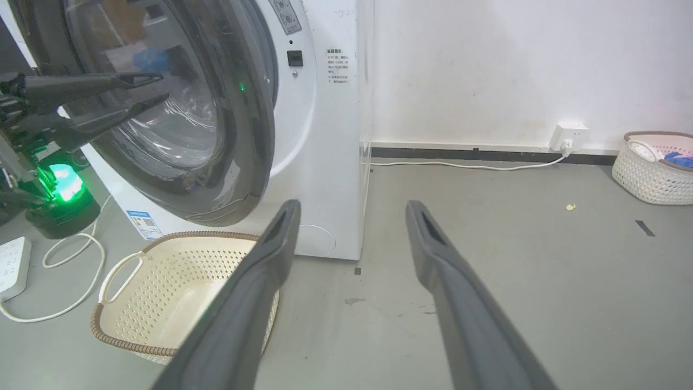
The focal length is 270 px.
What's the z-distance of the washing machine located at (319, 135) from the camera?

It's 45.3 cm away.

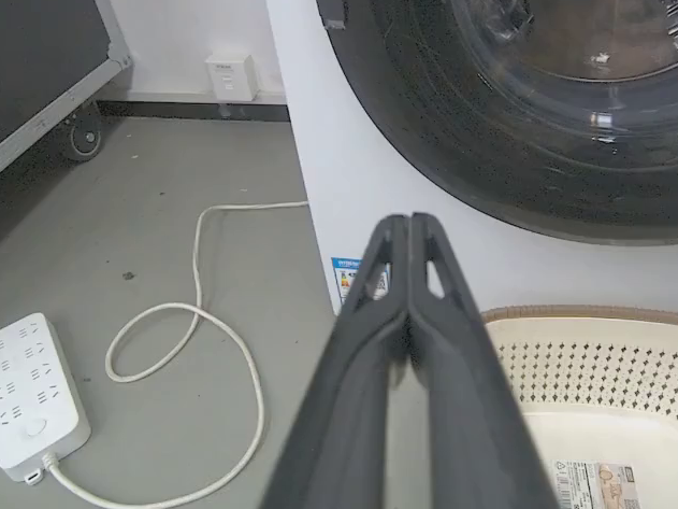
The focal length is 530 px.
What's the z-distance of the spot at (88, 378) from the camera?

It's 77.8 cm away.

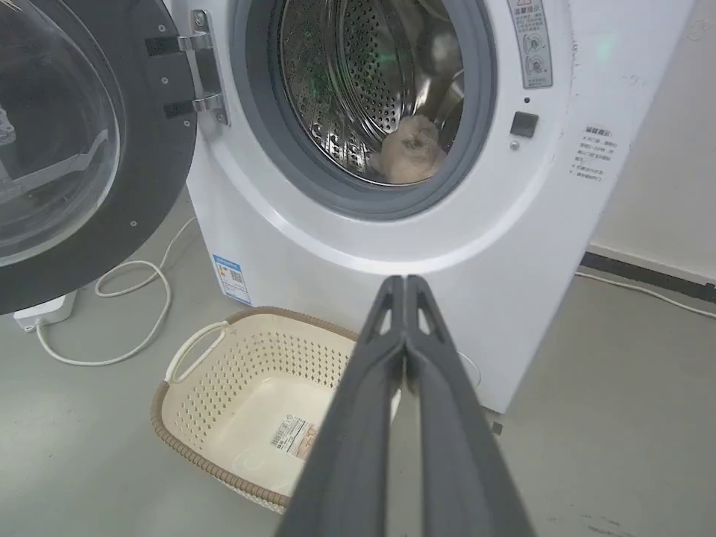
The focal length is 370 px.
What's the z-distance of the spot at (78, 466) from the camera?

It's 58.0 cm away.

